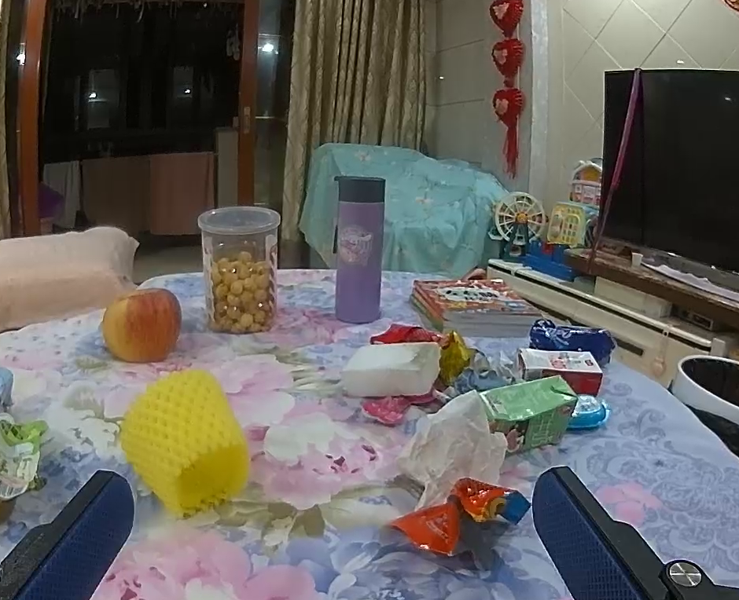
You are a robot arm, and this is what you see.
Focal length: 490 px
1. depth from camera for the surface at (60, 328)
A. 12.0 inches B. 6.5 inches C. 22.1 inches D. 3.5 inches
C
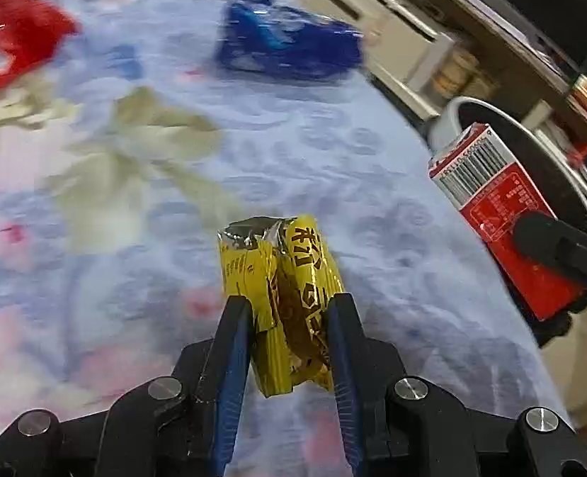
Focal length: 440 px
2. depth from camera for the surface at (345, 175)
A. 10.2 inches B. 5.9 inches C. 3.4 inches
A
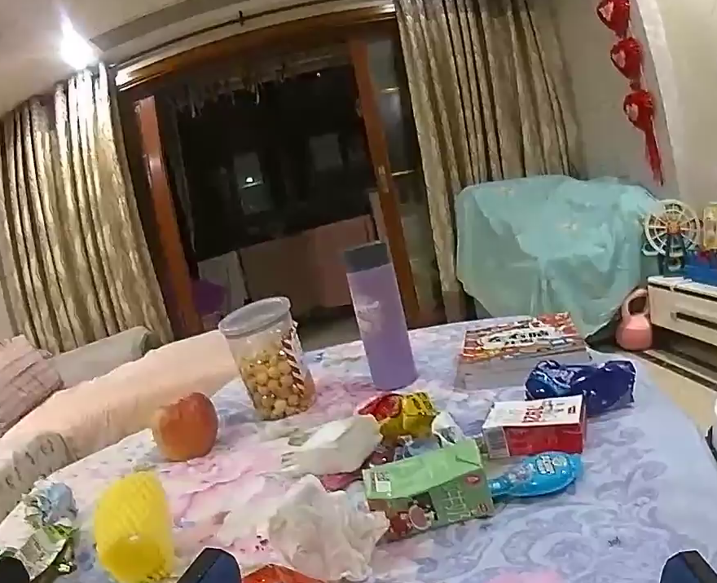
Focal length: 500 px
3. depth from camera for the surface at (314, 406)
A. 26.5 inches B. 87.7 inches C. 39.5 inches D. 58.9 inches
A
